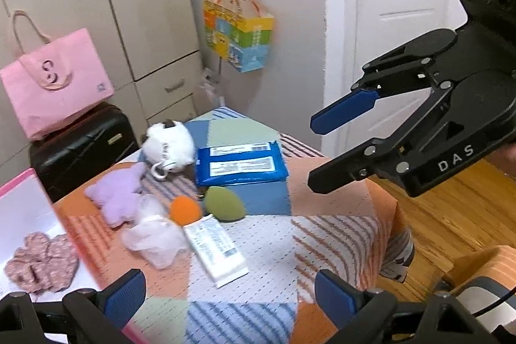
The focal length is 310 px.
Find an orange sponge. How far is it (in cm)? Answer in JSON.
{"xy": [185, 211], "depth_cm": 38.0}
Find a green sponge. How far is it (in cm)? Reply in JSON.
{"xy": [224, 204], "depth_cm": 39.1}
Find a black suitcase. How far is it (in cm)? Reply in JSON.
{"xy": [82, 144], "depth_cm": 87.0}
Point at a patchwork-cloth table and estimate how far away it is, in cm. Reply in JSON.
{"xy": [245, 319], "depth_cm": 31.0}
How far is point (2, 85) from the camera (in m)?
0.76
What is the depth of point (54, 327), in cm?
8.4
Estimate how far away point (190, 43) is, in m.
1.21
